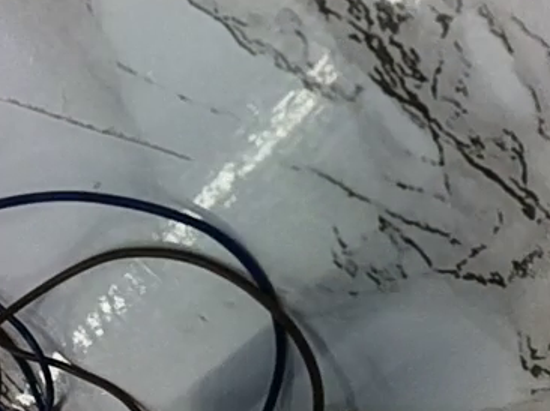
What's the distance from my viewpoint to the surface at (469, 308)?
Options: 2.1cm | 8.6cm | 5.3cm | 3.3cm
8.6cm

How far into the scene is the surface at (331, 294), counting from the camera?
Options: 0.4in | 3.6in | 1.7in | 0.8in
3.6in

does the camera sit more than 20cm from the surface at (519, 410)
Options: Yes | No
No

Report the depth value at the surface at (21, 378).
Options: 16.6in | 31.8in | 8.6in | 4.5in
4.5in

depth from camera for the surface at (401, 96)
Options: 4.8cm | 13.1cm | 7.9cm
7.9cm

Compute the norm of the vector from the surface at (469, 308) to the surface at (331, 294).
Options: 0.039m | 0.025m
0.025m

